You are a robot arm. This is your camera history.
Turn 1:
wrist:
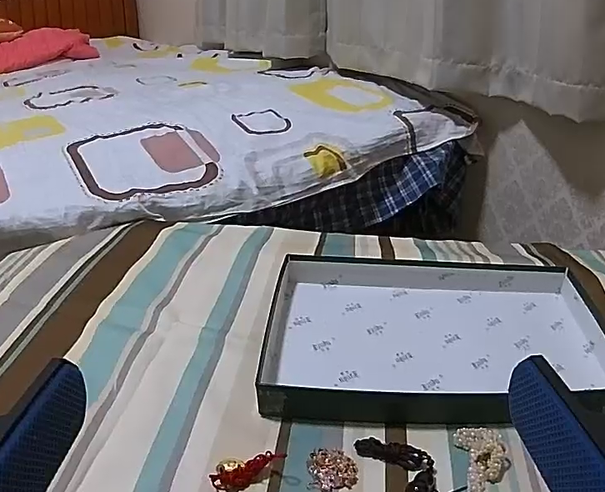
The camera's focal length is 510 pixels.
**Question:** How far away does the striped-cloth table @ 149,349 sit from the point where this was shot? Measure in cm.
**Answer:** Looking through the camera, the striped-cloth table @ 149,349 is about 45.5 centimeters away.

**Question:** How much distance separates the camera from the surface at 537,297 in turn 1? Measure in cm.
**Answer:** The distance between the lens and the surface at 537,297 in turn 1 is 54.4 centimeters.

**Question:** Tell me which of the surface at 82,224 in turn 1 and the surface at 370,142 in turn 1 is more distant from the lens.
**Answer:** Checking the surface at 82,224 in turn 1 against the surface at 370,142 in turn 1, the farther from the camera turns out to be the surface at 370,142 in turn 1.

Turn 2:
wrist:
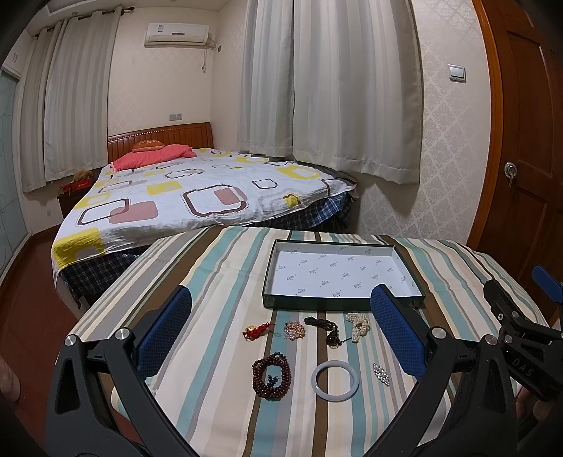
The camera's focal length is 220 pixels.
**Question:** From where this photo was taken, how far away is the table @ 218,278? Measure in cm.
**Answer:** Along the camera's viewing axis, the table @ 218,278 is 45.2 centimeters out.

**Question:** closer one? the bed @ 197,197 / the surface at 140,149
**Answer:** Between the bed @ 197,197 and the surface at 140,149, the one more in the foreground is the bed @ 197,197.

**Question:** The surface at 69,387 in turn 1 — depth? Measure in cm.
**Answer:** As far as I can tell, the surface at 69,387 in turn 1 is 10.3 centimeters from the camera.

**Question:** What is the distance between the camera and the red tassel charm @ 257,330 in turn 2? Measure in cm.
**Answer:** The camera sees the red tassel charm @ 257,330 in turn 2 at a depth of 32.3 centimeters.

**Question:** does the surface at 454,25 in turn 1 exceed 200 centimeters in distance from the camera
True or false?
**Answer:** False.

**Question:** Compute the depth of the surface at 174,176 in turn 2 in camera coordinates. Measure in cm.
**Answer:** The z-distance from the camera to the surface at 174,176 in turn 2 is 114.6 centimeters.

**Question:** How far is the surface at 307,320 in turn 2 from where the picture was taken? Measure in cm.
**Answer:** The surface at 307,320 in turn 2 appears at a camera distance of 34.7 centimeters.

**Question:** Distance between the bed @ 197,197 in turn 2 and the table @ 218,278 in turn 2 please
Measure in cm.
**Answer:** Between the bed @ 197,197 in turn 2 and the table @ 218,278 in turn 2, the distance is 49.1 centimeters.

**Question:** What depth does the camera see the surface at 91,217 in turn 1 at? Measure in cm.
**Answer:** The distance from the camera to the surface at 91,217 in turn 1 comes out to 70.2 centimeters.

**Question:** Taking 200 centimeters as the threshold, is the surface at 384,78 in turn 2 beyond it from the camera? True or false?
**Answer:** False.

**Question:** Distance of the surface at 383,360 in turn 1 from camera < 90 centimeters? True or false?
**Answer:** True.

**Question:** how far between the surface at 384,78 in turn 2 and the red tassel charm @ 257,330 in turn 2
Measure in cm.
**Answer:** The segment joining the surface at 384,78 in turn 2 and the red tassel charm @ 257,330 in turn 2 has a length of 110.2 centimeters.

